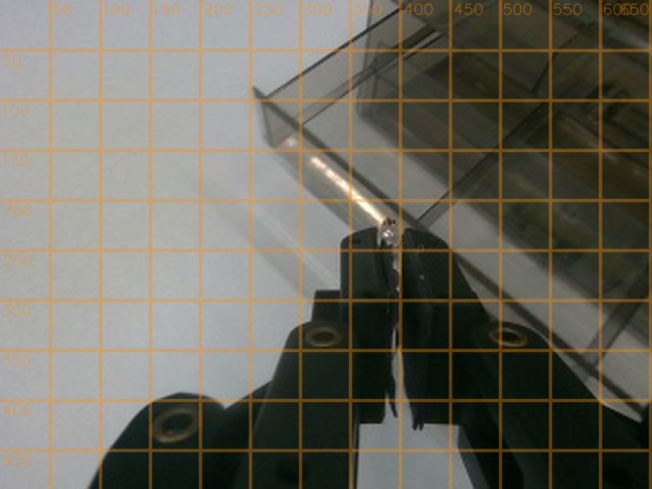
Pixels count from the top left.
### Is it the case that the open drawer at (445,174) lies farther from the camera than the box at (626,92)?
Yes.

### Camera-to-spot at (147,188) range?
Approx. 21.9 centimeters.

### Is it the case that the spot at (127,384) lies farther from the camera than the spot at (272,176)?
No.

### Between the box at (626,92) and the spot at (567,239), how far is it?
Approx. 6.9 centimeters.

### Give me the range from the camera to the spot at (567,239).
Approx. 18.6 centimeters.

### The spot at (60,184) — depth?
Approx. 21.8 centimeters.

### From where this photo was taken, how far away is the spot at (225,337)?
Approx. 18.5 centimeters.

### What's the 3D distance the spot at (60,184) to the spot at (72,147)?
Approx. 2.3 centimeters.

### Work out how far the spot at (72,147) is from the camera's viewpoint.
Approx. 23.0 centimeters.

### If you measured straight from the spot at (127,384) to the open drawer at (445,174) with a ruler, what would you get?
Approx. 17.2 centimeters.

